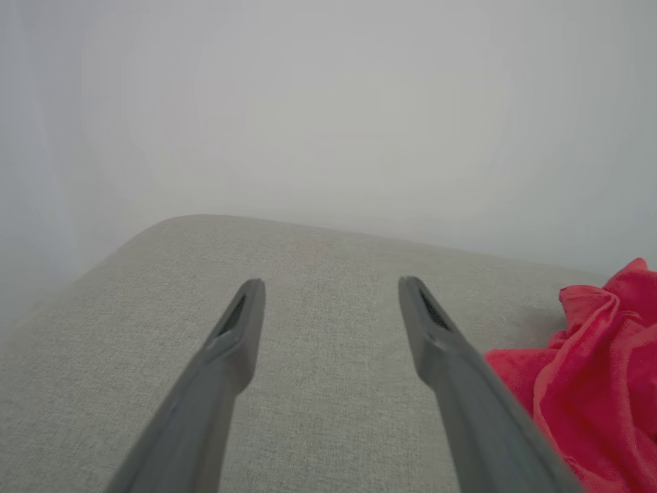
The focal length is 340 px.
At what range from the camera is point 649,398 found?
0.188 meters

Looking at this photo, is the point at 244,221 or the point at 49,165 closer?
the point at 244,221

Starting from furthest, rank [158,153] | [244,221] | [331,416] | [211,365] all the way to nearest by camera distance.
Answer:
[158,153], [244,221], [331,416], [211,365]

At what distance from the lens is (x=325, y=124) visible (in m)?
0.561

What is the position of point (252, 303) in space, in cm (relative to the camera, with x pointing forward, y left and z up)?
(8.7, 2.0, -1.5)

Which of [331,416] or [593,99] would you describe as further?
[593,99]

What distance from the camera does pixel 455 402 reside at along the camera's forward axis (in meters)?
0.065

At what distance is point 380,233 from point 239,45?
1.312 feet

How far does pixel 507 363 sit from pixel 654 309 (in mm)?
113

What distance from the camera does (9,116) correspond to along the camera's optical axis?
55.8 centimetres

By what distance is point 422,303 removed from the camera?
3.45 inches

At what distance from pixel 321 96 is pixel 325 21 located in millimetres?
105

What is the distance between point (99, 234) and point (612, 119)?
3.262 feet

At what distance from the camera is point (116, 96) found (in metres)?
0.564

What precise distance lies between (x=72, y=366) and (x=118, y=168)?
19.25 inches

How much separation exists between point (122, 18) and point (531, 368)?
69.4 centimetres

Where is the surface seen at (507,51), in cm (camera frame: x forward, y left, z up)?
(48.9, -27.2, 29.7)

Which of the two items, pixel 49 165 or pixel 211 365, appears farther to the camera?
pixel 49 165

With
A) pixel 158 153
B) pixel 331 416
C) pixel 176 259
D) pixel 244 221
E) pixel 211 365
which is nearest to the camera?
pixel 211 365

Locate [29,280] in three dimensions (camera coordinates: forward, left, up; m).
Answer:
(0.679, 0.614, -0.070)

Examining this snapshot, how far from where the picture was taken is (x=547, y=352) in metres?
0.237

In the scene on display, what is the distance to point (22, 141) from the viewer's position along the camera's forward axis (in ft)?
1.933

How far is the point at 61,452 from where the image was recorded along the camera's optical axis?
207 mm
